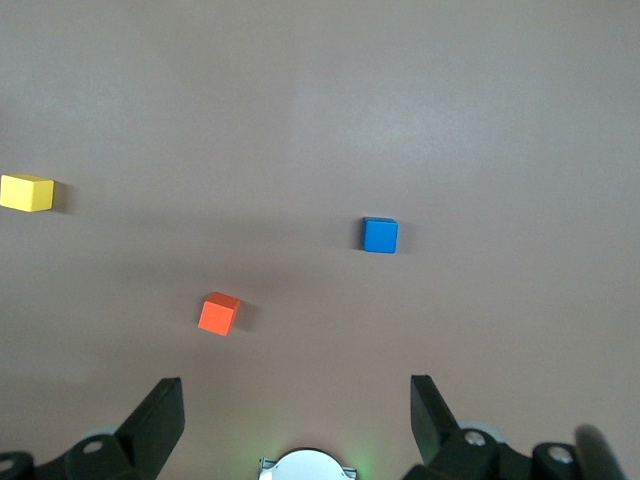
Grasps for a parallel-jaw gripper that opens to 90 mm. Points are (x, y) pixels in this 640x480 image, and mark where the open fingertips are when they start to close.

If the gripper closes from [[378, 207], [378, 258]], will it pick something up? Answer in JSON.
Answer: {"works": true}

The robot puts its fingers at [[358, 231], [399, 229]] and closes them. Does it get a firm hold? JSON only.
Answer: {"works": true}

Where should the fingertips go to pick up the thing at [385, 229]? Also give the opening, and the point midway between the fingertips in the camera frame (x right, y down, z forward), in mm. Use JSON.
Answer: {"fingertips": [[356, 232], [400, 235]], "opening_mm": 71, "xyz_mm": [91, -13, 630]}

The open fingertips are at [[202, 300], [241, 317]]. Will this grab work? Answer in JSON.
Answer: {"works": true}

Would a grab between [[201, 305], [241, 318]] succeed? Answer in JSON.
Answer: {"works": true}

